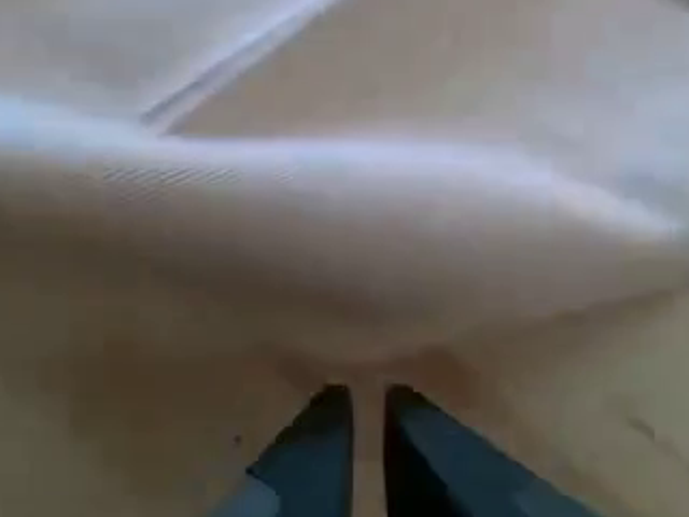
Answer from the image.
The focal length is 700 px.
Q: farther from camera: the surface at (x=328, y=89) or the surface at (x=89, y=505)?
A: The surface at (x=328, y=89).
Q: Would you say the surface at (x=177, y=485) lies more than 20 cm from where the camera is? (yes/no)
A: No.
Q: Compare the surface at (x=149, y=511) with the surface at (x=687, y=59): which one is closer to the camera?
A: The surface at (x=149, y=511).
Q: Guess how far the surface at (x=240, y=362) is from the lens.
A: 15.6 cm.
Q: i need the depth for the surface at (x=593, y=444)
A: 14.8 cm.
